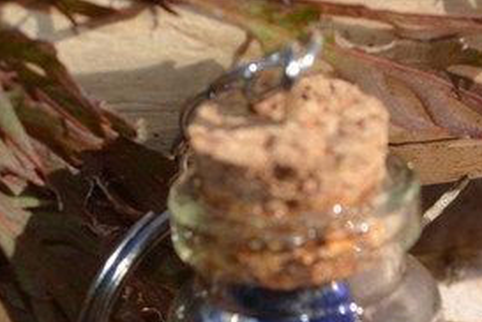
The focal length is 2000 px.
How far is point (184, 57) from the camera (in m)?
0.182
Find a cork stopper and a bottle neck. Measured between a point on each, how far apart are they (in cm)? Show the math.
Cork stopper: pixel (292, 179), depth ≈ 15.2 cm
Bottle neck: pixel (299, 239), depth ≈ 15.3 cm
Gap in the image plane ≈ 0.4 cm
Depth gap = 15.3 - 15.2 = 0.1 cm
Total distance = sqrt(gap in the image plane^2 + depth gap^2) = sqrt(0.4^2 + 0.1^2) = 0.4 cm
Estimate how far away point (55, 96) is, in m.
0.174
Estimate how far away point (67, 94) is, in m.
0.174
